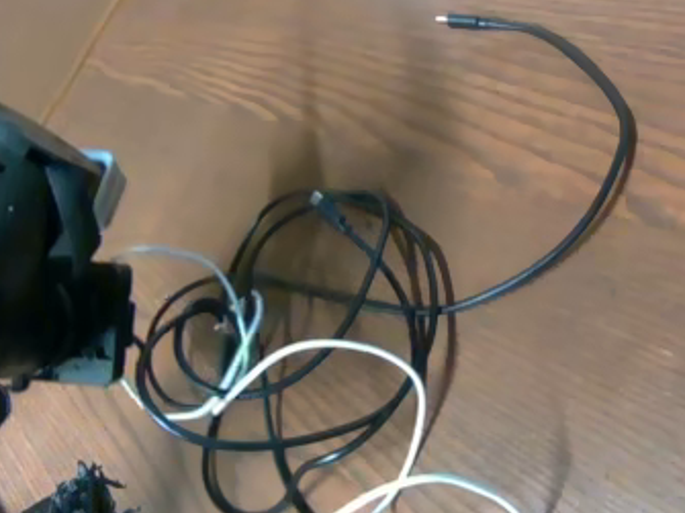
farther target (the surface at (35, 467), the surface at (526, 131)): the surface at (35, 467)
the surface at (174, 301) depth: 21 inches
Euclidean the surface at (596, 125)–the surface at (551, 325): 4 inches
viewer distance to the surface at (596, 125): 13 inches
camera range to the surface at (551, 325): 12 inches
